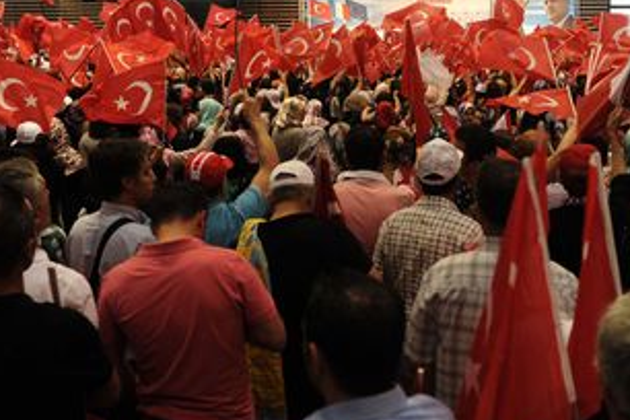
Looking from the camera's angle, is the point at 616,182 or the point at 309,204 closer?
the point at 309,204

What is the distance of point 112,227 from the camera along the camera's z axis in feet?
12.1

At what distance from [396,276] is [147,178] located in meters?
1.02

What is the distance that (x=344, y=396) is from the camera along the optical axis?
1900 mm

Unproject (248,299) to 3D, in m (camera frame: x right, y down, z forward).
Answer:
(-0.20, 0.27, 2.98)

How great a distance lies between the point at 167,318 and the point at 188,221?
1.06 ft

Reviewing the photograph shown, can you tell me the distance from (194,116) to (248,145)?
426 cm

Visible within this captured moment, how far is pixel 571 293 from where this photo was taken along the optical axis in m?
2.94

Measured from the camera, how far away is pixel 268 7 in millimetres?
28221

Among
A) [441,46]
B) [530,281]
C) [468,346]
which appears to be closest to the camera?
[530,281]

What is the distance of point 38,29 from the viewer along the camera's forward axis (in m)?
16.0

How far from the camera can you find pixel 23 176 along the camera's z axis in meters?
3.46

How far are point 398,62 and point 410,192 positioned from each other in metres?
10.7

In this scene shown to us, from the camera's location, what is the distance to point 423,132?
20.2 ft

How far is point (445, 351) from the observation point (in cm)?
298

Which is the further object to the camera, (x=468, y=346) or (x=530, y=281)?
(x=468, y=346)

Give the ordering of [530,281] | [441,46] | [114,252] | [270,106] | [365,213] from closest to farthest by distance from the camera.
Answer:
1. [530,281]
2. [114,252]
3. [365,213]
4. [270,106]
5. [441,46]

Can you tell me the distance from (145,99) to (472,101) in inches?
244

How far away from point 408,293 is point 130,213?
3.59ft

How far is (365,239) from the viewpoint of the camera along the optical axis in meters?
4.38

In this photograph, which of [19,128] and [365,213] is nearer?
[365,213]

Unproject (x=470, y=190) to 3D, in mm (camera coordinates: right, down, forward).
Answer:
(879, -110, 5468)

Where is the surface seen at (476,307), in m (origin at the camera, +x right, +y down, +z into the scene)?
(0.49, 0.29, 2.91)
